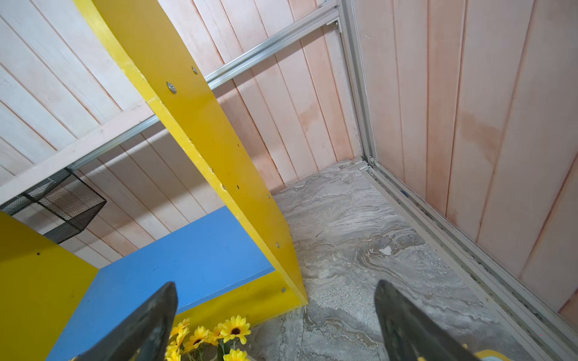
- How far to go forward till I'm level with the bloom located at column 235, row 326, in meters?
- 0.098 m
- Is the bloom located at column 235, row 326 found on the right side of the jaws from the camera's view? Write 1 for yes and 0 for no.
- 0
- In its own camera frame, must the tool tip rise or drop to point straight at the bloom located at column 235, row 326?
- down
